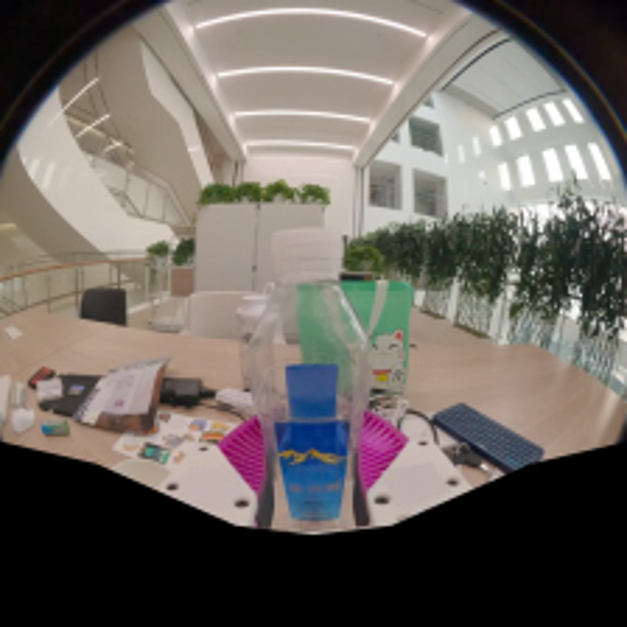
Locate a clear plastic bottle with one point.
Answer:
[272,348]

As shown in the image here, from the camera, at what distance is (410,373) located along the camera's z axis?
2.209ft

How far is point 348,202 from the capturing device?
21.160ft

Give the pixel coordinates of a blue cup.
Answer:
(312, 471)

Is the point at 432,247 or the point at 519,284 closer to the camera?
the point at 519,284

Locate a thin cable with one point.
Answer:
(429, 418)

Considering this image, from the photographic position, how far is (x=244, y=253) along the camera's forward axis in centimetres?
266.1

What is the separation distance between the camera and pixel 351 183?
6.339 metres

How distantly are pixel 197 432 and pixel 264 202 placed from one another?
275.5 cm

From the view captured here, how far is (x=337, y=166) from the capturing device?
246.69 inches

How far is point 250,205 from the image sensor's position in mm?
2573

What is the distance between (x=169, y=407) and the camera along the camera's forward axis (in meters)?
0.404

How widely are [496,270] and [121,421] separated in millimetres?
3096

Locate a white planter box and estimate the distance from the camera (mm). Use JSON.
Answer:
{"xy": [261, 242], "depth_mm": 2655}

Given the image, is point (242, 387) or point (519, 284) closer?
point (242, 387)

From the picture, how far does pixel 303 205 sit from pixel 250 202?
62.7 cm

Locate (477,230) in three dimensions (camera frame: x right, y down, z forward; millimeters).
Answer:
(1977, -990, 2371)

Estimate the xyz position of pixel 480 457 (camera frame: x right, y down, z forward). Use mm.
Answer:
(287, 253, 288)

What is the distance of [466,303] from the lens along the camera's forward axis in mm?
2751

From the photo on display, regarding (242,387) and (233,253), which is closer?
(242,387)

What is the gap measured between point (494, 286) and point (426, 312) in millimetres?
1483

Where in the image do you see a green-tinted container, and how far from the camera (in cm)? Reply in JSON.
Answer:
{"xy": [382, 328], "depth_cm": 51.1}

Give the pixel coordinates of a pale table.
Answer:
(85,359)
